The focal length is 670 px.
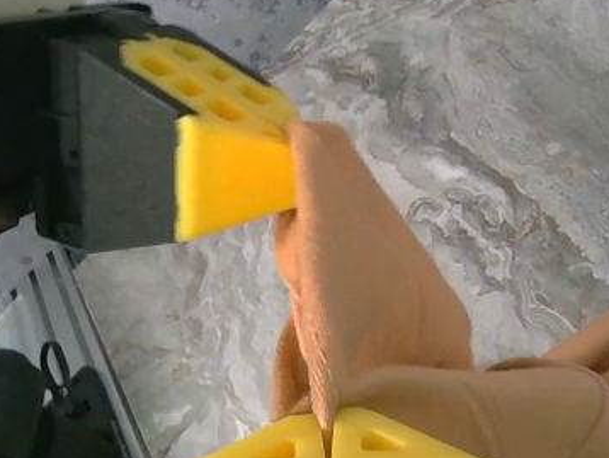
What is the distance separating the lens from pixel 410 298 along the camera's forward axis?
14.5cm

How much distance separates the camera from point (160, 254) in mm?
644

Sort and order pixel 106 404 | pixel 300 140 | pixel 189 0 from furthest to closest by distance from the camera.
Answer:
pixel 189 0 → pixel 106 404 → pixel 300 140

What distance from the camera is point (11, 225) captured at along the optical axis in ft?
0.649

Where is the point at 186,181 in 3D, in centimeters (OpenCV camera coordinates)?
(-3.0, -1.2, 17.0)

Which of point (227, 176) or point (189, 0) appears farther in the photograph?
point (189, 0)

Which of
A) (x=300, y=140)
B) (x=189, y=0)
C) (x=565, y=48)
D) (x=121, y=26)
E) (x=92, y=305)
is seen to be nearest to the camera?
(x=300, y=140)

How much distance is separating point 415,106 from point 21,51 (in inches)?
16.33

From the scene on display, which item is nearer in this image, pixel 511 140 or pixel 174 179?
pixel 174 179

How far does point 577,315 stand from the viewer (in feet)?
1.246

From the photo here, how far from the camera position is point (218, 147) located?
6.59 inches

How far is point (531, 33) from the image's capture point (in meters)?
0.517

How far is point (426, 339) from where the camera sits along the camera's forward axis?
0.146 m

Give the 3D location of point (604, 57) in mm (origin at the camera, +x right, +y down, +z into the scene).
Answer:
(215, -123, 464)

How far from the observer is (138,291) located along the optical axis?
2.074 ft

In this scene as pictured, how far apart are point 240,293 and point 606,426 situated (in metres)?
0.388

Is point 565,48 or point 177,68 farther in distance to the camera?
point 565,48

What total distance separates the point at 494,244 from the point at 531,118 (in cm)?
10.4

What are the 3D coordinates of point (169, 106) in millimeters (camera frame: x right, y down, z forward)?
(-34, -31, 165)

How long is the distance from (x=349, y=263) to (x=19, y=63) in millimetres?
105

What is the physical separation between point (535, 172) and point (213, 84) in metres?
0.319

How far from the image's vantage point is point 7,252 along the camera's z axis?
747 millimetres

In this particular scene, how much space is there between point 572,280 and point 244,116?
28.3 centimetres
